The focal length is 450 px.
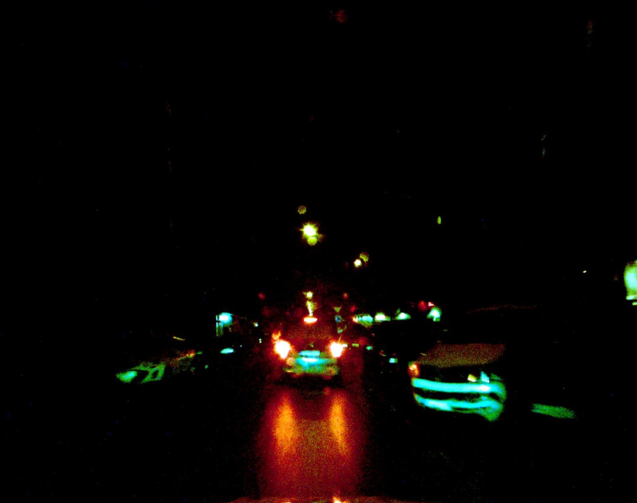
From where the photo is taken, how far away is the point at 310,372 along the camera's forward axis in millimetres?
12684

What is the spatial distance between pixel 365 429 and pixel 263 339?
33747 mm

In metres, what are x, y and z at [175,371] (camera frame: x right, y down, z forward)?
(-4.20, 3.41, 12.66)

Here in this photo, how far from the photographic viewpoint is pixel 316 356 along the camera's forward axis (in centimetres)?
1278

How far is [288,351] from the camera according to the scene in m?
12.8

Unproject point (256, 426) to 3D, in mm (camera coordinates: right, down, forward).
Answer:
(-1036, 2844, 7089)

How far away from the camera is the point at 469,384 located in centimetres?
648

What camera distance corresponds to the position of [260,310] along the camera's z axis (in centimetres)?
7163

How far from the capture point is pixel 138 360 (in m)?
11.5

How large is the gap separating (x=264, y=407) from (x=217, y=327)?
2979 cm

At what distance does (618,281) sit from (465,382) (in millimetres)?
14530

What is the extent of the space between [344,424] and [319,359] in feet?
19.1

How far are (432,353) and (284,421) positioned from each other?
274 cm

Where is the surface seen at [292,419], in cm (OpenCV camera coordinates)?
(-45, 290, 757)

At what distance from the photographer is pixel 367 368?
17.3 metres

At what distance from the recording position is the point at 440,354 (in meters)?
7.24

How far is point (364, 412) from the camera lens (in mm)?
7984
